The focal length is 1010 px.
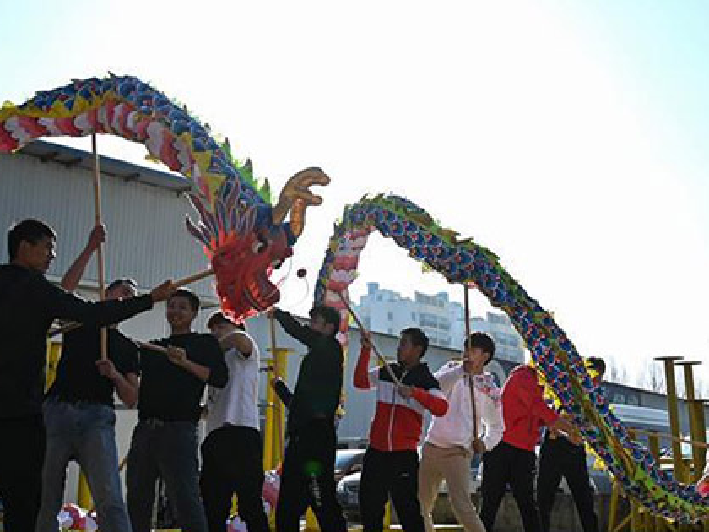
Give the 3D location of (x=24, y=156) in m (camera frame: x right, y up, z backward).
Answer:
(-5.07, 1.71, -15.96)

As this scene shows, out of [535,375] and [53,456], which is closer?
[53,456]

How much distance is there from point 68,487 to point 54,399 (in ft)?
20.2

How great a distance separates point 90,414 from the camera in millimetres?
5579

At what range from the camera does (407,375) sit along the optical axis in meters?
6.85

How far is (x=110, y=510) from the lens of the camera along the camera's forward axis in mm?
5427

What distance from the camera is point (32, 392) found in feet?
16.0

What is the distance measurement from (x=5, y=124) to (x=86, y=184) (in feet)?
27.4

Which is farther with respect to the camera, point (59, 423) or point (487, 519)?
point (487, 519)

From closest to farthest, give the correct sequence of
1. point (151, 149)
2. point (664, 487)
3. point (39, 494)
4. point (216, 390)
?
point (39, 494) < point (216, 390) < point (151, 149) < point (664, 487)

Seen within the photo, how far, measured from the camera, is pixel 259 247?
22.5 ft

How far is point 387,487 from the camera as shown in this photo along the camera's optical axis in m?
6.74

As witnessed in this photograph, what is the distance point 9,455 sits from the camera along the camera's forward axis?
4.81 m

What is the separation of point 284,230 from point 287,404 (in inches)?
46.1

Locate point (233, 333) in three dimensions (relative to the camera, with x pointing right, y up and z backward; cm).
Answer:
(-74, -41, -638)

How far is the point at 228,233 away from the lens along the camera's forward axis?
6.97 m

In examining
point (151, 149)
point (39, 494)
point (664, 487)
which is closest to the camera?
point (39, 494)

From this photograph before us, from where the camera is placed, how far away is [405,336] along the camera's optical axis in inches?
281

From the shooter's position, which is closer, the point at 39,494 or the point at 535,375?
the point at 39,494

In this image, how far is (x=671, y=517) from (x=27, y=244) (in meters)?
7.09

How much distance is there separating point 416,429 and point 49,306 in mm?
2753

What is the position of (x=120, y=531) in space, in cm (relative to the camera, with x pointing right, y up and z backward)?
(-120, -137, -543)

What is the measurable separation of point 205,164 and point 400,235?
8.14ft
